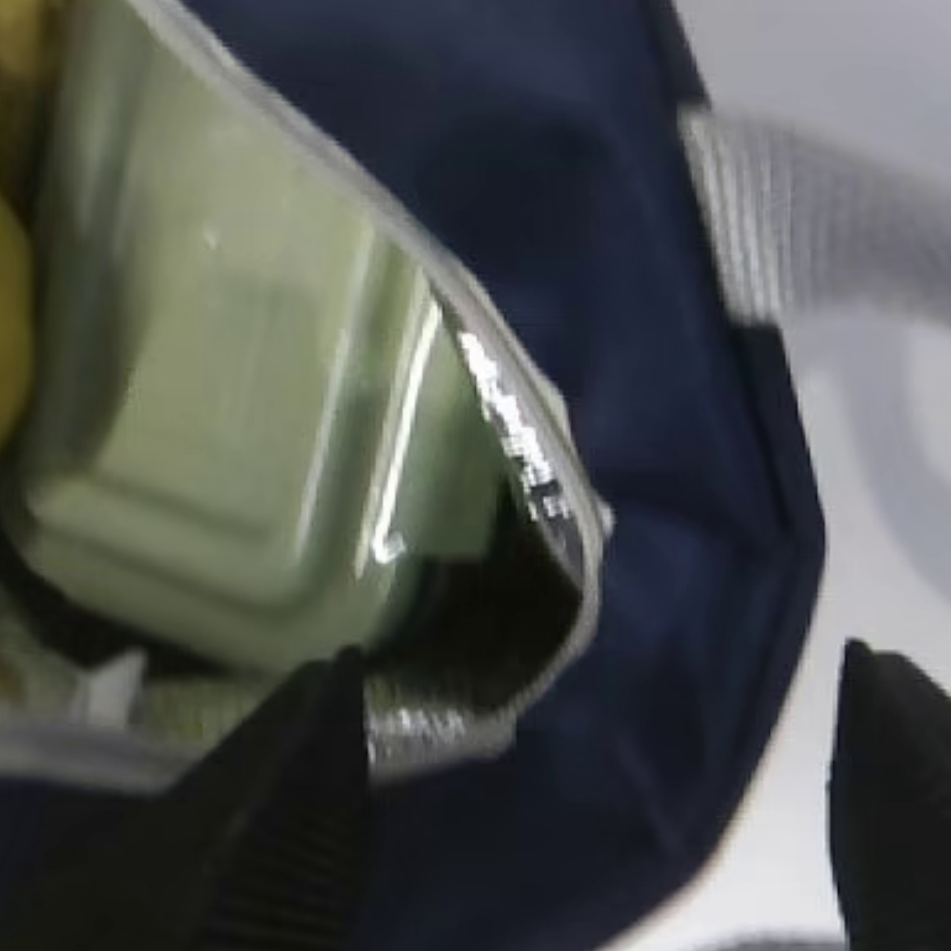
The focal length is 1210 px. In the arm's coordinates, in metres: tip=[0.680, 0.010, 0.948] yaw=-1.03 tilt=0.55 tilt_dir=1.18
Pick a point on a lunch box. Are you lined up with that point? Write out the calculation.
Lunch box: at (226, 426)
Going straight down, the gripper lands at: (659, 695)
Error right in the image ≈ -0.091 m
Error up in the image ≈ 0.036 m
Image right, in the arm's axes = (cos(yaw), sin(yaw)) = (cos(-1.03), sin(-1.03)) = (0.515, -0.857)
Image up, in the arm's axes = (-sin(yaw), cos(yaw)) = (0.857, 0.515)
Move = error right · image right + error up · image up = -0.091 · (0.515, -0.857) + 0.036 · (0.857, 0.515) = (-0.016, 0.097) m
Target = tip + move = (0.680, 0.010) + (-0.016, 0.097) = (0.664, 0.107) m
Length of the move = √((-0.016)² + 0.097²) = 0.098 m
Lined up (within 0.02 m)? 0.098 ≥ 0.02, so no
